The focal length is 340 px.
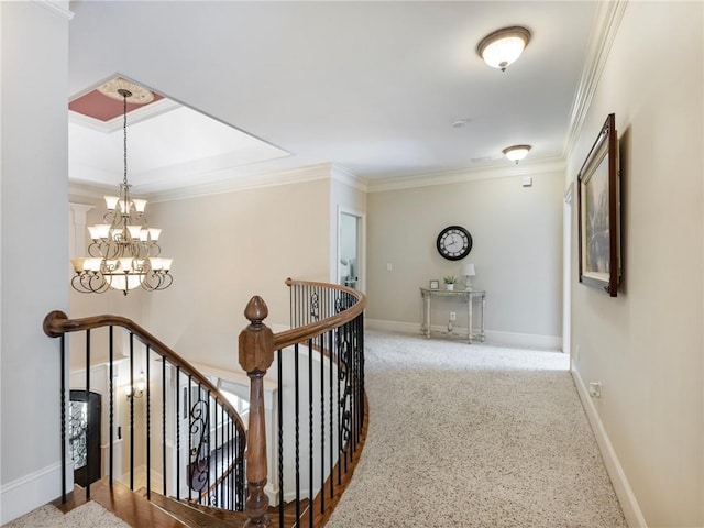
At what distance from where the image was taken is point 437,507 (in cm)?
163

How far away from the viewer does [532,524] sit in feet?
5.02

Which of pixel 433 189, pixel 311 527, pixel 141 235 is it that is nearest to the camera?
pixel 311 527

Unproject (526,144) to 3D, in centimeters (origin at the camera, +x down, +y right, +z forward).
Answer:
(-138, 201, 389)

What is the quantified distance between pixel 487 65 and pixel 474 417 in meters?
2.53

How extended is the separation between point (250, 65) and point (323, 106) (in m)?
0.77

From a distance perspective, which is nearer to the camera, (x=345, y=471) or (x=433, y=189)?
(x=345, y=471)

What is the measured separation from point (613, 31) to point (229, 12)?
212cm

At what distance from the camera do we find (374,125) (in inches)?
134

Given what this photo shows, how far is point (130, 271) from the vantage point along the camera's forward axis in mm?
3449

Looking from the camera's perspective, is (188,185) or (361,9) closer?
(361,9)

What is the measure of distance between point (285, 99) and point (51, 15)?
5.07ft

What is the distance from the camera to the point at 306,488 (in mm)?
4023

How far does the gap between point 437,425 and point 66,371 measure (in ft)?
7.35

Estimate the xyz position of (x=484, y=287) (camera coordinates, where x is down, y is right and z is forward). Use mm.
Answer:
(342, 1917, 4887)

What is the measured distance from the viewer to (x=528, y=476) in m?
1.85

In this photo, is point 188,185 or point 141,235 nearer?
point 141,235

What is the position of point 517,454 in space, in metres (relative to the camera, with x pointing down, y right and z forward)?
(1.16, 1.01, 2.05)

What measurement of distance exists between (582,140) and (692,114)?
2.23 m

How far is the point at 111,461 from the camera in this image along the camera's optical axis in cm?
154

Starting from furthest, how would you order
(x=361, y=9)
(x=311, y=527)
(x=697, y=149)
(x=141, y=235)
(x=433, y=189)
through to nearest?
1. (x=433, y=189)
2. (x=141, y=235)
3. (x=361, y=9)
4. (x=311, y=527)
5. (x=697, y=149)

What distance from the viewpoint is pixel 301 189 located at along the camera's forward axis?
493 centimetres

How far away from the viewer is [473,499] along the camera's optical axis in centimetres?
168
